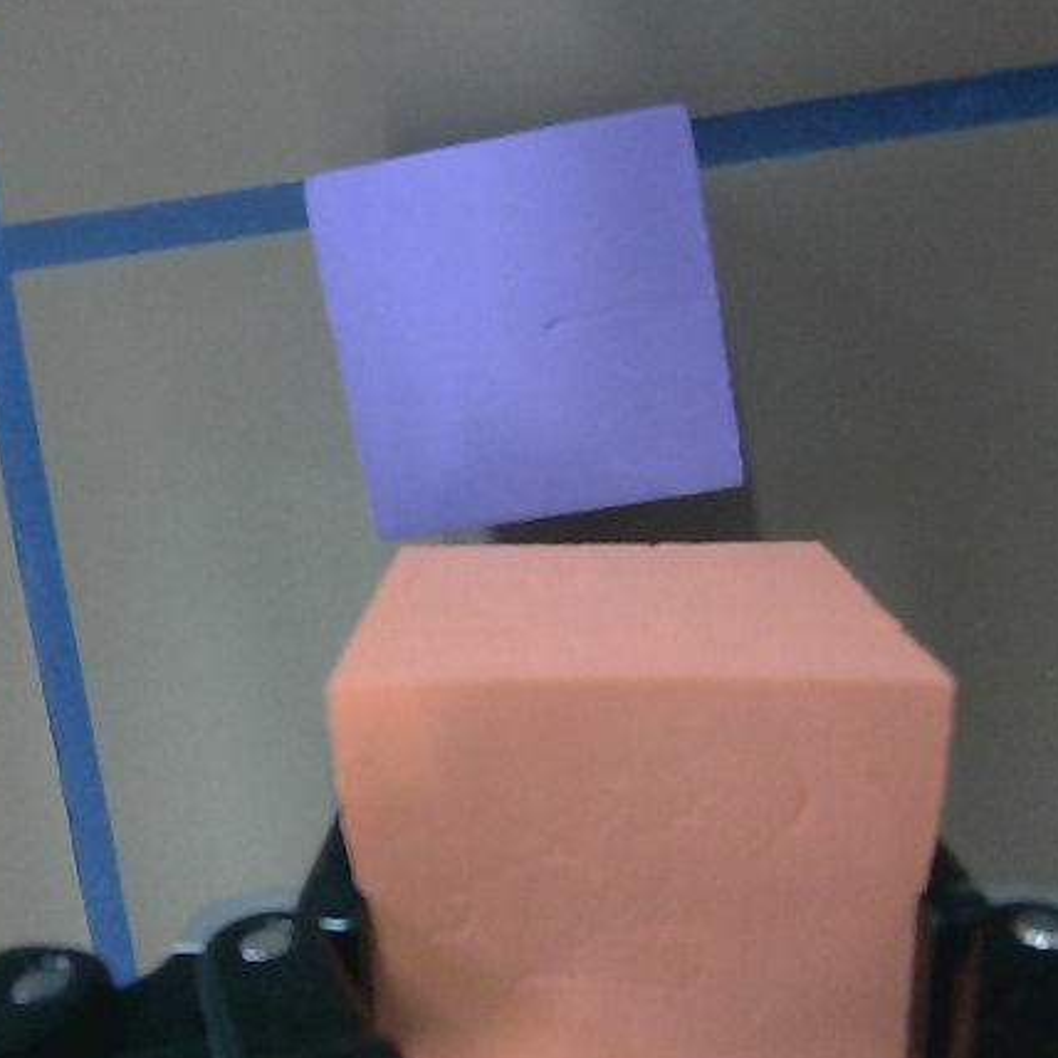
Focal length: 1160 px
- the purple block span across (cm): 5.9
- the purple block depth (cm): 17.8
